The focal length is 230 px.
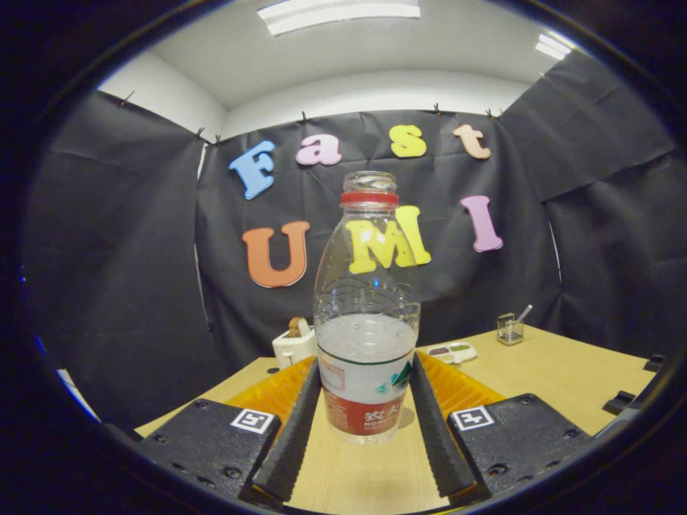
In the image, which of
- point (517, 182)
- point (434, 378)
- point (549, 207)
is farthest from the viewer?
point (517, 182)

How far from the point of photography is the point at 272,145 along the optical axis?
116.7cm

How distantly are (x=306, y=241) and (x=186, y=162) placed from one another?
0.923 m

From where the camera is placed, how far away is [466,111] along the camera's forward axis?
117.8 cm

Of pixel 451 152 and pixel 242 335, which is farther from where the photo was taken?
pixel 451 152

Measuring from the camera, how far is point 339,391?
111 mm

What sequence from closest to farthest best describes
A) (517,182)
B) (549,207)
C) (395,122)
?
1. (549,207)
2. (517,182)
3. (395,122)

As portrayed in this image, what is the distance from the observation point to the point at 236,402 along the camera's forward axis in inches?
3.13

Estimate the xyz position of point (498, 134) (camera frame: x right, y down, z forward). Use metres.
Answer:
(0.962, -0.928, 1.055)

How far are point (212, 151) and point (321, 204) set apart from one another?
3.042 ft

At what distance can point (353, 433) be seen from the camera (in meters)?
0.114

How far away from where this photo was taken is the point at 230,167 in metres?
1.157

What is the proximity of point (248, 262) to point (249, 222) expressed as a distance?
22.4 centimetres

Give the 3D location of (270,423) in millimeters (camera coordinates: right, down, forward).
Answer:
(-29, 69, 62)

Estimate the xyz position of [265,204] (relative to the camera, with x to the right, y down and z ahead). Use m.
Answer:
(-0.382, -0.299, 1.079)

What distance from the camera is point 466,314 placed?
888 millimetres

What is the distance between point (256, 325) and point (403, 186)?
1002 millimetres

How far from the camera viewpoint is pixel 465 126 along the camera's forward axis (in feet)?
3.591

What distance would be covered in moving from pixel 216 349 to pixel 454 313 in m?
1.109

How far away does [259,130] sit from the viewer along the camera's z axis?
1208mm

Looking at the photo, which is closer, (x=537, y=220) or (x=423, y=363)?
(x=423, y=363)

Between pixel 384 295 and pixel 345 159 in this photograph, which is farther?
pixel 345 159

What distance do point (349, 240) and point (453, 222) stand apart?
101.4 cm
